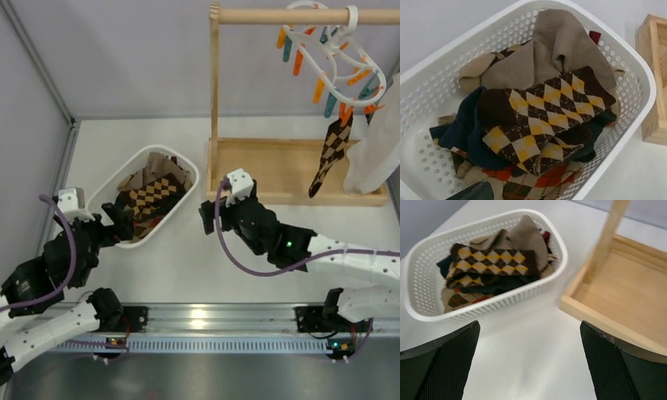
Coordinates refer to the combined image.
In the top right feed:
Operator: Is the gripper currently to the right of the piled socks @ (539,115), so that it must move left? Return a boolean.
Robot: true
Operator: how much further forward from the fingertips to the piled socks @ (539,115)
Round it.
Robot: 0.18m
